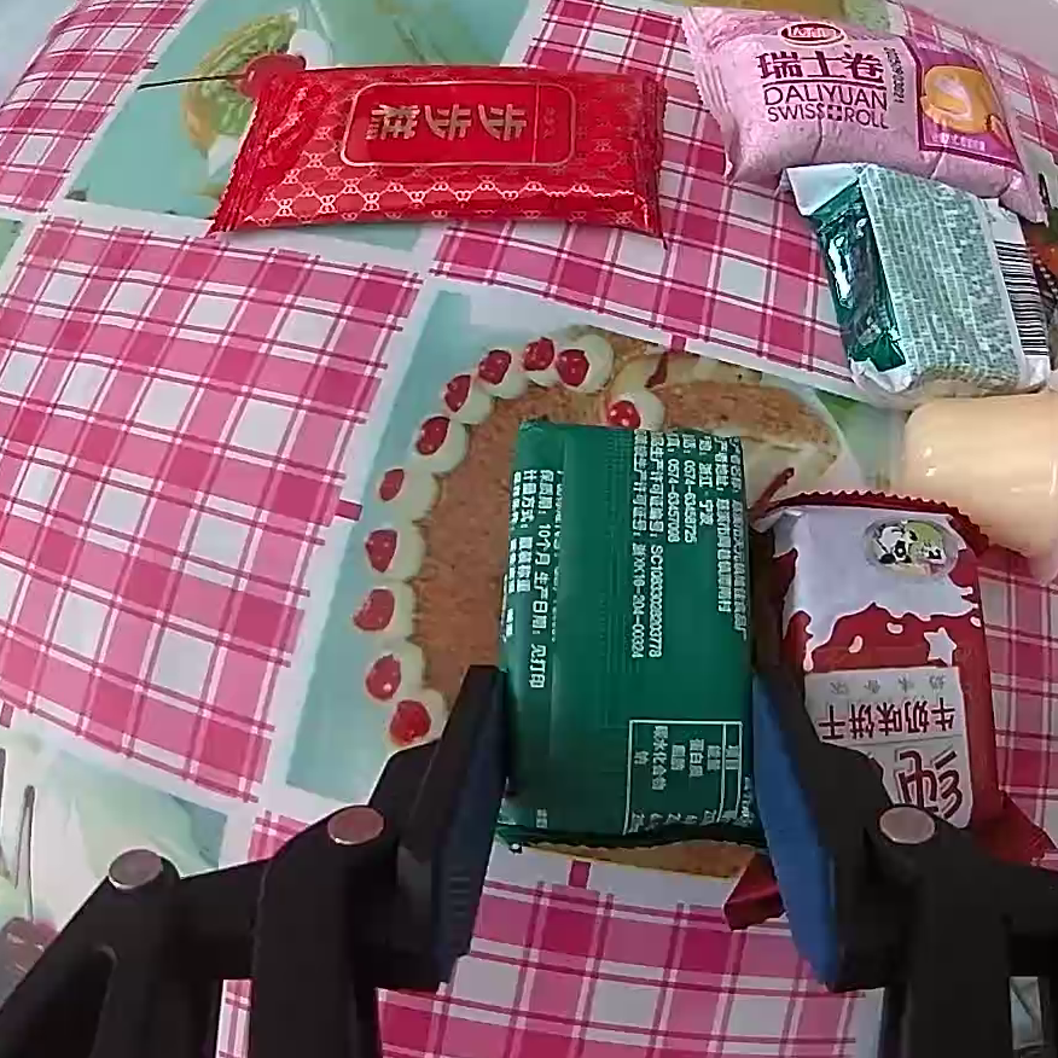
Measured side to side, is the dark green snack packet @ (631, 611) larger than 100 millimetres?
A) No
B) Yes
A
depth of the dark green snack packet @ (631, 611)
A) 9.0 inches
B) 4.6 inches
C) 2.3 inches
B
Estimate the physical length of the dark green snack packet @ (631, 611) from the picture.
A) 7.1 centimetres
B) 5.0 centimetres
A
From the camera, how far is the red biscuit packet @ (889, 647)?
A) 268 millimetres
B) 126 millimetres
B
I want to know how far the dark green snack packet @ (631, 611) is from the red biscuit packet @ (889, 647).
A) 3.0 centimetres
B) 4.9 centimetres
B
